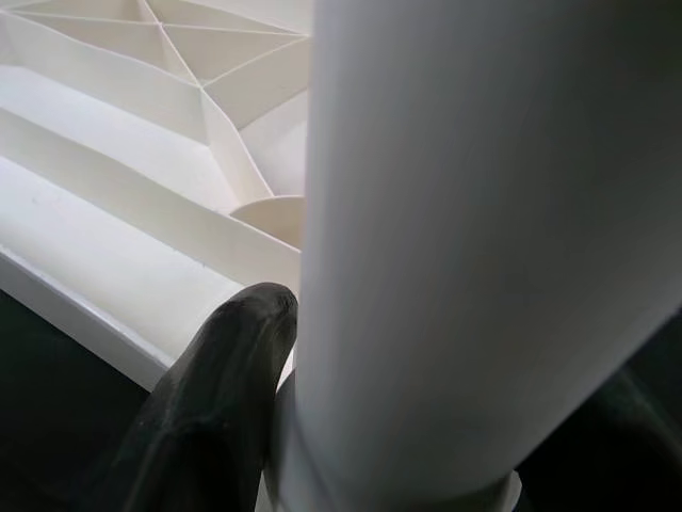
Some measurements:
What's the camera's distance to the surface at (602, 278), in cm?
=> 5.2
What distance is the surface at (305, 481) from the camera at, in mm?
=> 64
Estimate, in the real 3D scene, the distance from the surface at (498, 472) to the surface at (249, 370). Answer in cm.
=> 4.0
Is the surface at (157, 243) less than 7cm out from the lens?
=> nope
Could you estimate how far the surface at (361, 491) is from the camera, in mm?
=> 60
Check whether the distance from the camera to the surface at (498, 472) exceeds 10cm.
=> nope
